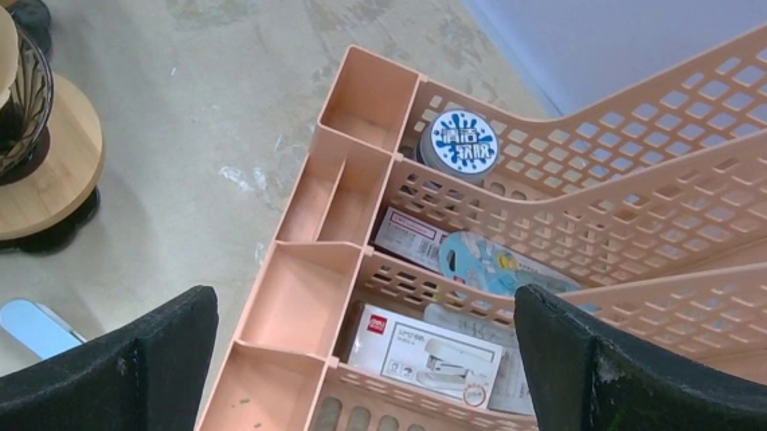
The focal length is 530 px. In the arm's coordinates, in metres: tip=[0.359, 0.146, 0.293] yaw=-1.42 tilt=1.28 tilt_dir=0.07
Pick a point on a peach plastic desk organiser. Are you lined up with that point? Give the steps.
Peach plastic desk organiser: at (674, 246)
Where the gripper would land, going straight down: (273, 391)
Error right in the image ≈ 0.286 m
Error up in the image ≈ 0.101 m
Image right, in the arm's axes = (cos(yaw), sin(yaw)) = (cos(-1.42), sin(-1.42)) = (0.150, -0.989)
Image up, in the arm's axes = (-sin(yaw), cos(yaw)) = (0.989, 0.150)
Move = error right × image right + error up × image up = 0.286 × (0.150, -0.989) + 0.101 × (0.989, 0.150) = (0.143, -0.268) m
Target = tip + move = (0.359, 0.146) + (0.143, -0.268) = (0.502, -0.122) m
Distance to move = √(0.143² + (-0.268)²) = 0.304 m
Lined up (within 0.02 m)? 0.304 ≥ 0.02, so no
